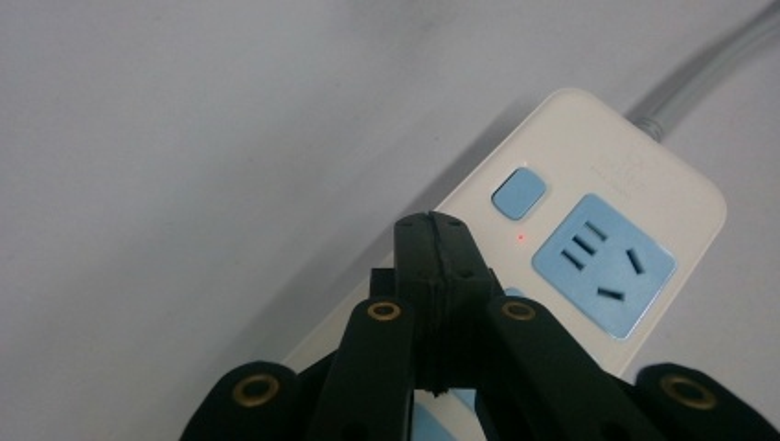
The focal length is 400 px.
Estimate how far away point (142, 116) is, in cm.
16.3
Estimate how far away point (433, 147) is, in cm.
16.6
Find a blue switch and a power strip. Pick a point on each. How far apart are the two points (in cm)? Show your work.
Blue switch: at (517, 193), depth: about 12.8 cm
Power strip: at (591, 215), depth: about 12.6 cm
Difference in the image plane: about 2.4 cm
Depth difference = 12.8 - 12.6 = 0.2 cm
Distance = sqrt(difference in the image plane^2 + depth difference^2) = sqrt(2.4^2 + 0.2^2) = 2.4 cm
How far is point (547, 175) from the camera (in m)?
0.13
